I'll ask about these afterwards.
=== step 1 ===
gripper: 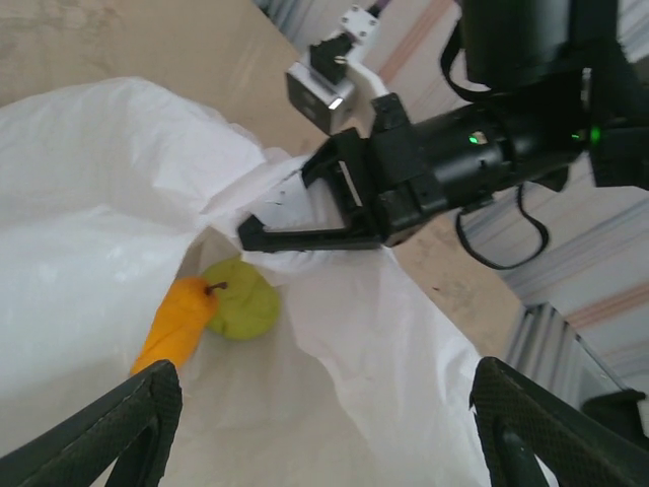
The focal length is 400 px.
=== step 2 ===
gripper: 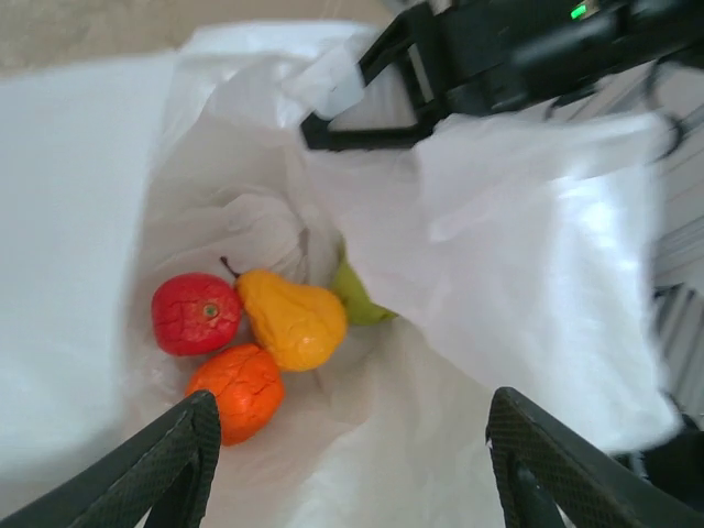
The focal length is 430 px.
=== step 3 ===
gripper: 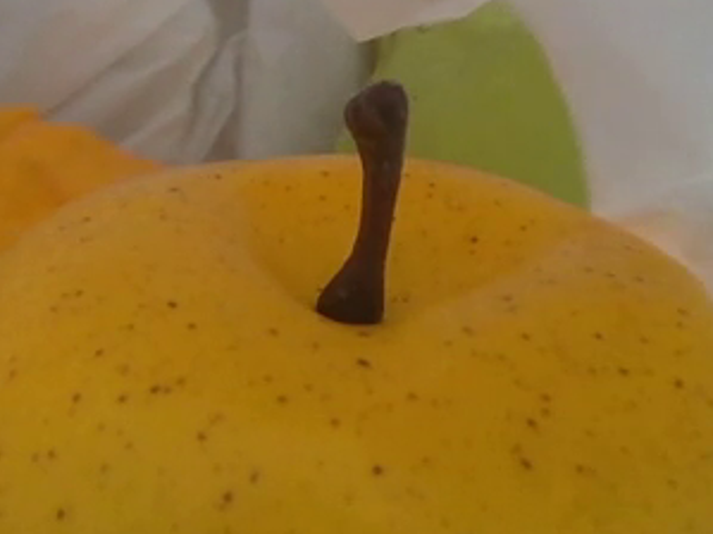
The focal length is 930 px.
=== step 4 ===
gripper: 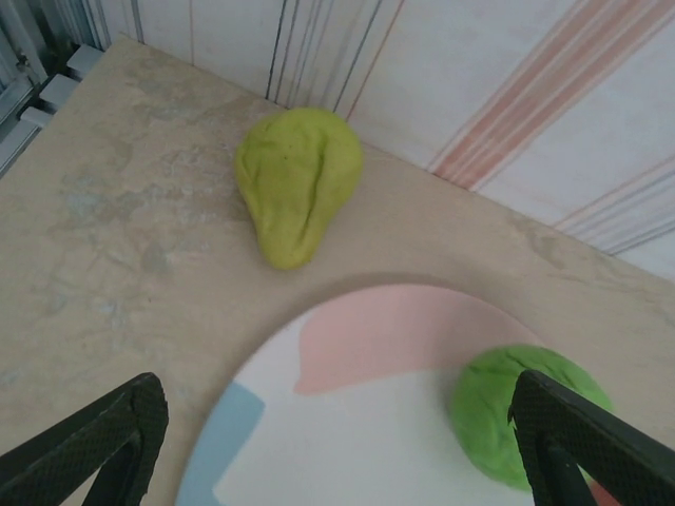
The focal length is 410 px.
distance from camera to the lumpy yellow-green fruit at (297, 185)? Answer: Around 20.3 centimeters.
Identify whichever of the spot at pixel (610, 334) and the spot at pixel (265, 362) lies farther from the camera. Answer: The spot at pixel (610, 334).
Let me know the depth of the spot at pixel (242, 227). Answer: Around 24.0 centimeters.
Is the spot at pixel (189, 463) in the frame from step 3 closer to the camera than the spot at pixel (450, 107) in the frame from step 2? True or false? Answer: True.
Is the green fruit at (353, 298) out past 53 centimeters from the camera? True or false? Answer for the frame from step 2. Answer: False.
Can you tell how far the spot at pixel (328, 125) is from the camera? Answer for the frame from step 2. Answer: Around 22.4 centimeters.
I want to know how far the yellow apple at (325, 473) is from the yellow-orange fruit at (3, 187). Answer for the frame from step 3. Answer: Around 9.8 centimeters.
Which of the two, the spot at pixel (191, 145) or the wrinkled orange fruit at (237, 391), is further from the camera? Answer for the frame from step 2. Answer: The spot at pixel (191, 145).
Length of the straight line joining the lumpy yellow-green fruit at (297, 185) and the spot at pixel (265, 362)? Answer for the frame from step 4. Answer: Around 9.1 centimeters.
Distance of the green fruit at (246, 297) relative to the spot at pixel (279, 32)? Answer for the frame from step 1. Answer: Around 55.6 centimeters.
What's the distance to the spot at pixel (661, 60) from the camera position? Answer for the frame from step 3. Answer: Around 27.1 centimeters.
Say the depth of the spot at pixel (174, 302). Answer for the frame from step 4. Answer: Around 21.5 centimeters.
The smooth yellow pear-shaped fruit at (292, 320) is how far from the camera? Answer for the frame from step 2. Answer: Around 29.7 centimeters.
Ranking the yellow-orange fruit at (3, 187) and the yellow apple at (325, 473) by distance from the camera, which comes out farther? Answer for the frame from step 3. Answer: The yellow-orange fruit.
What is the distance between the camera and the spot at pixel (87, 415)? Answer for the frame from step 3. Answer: Around 6.9 centimeters.
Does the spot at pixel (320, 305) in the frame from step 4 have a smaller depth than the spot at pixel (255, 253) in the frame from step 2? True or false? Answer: True.
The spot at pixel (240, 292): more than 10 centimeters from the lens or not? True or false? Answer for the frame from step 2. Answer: True.
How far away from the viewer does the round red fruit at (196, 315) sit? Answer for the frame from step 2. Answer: Around 27.2 centimeters.
